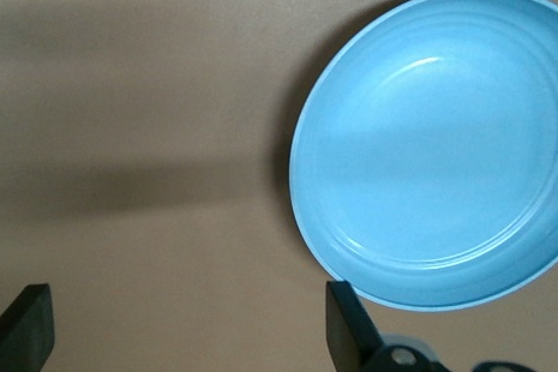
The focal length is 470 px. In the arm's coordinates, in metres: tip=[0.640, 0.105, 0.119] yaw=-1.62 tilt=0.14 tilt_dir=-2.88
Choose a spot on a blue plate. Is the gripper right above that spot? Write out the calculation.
Blue plate: pixel (447, 156)
Where the gripper would land: (192, 168)
Error right in the image ≈ 0.158 m
Error up in the image ≈ 0.004 m
Image right, in the arm's axes = (cos(yaw), sin(yaw)) = (cos(-1.62), sin(-1.62)) = (-0.049, -0.999)
Image up, in the arm's axes = (-sin(yaw), cos(yaw)) = (0.999, -0.049)
Move = error right × image right + error up × image up = 0.158 × (-0.049, -0.999) + 0.004 × (0.999, -0.049) = (-0.004, -0.158) m
Target = tip + move = (0.640, 0.105) + (-0.004, -0.158) = (0.636, -0.053) m
Distance to move = √((-0.004)² + (-0.158)²) = 0.158 m
Lined up (within 0.02 m)? 0.158 ≥ 0.02, so no
